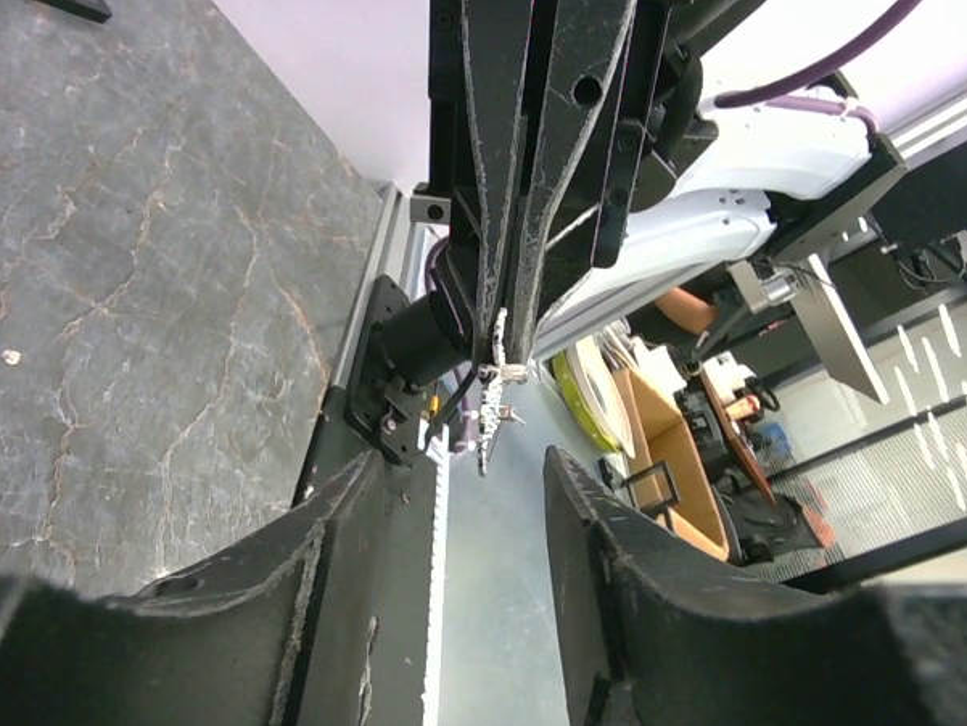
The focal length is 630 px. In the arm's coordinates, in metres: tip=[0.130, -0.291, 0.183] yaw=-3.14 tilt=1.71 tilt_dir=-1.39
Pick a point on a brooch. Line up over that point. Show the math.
Brooch: at (493, 393)
Going straight down, the gripper lands at: (62, 694)
Gap right in the picture ~ -0.006 m, ignoring height (the point only appears right of the landing spot because of the viewpoint)
Gap up in the picture ~ 0.012 m
Picture right, in the arm's axes = (cos(yaw), sin(yaw)) = (cos(-3.14), sin(-3.14)) = (-1.000, -0.002)
Picture up, in the arm's axes = (-sin(yaw), cos(yaw)) = (0.002, -1.000)
Move = gap right * picture right + gap up * picture up = -0.006 * (-1.000, -0.002) + 0.012 * (0.002, -1.000) = (0.006, -0.012) m
New position = tip + move = (0.130, -0.291) + (0.006, -0.012) = (0.136, -0.303) m
Distance to move = sqrt(0.006**2 + (-0.012)**2) = 0.013 m
Lined up already (within 0.02 m)? 0.013 < 0.02, so yes
